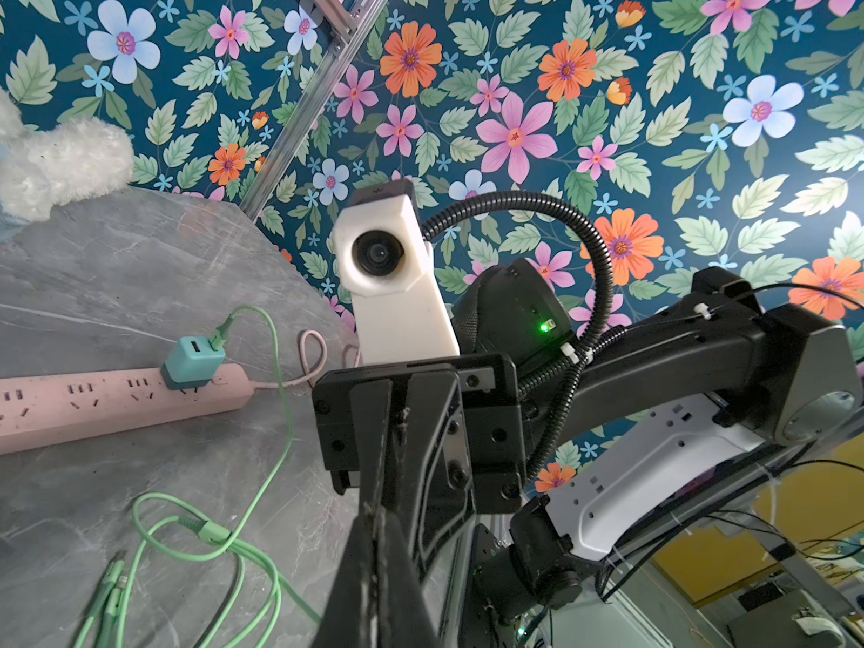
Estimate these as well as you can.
Q1. Suppose a robot labels objects in order along a horizontal pass, and the pink power strip gets an earlier label than the teal charger block at [188, 370]. Did it start at the left or right?
A1. Left.

Q2. Which piece, right or left, would the pink power strip land in if the picture were sliced top to bottom at a point between the teal charger block at [188, 370] and the pink power strip?
A2. Left.

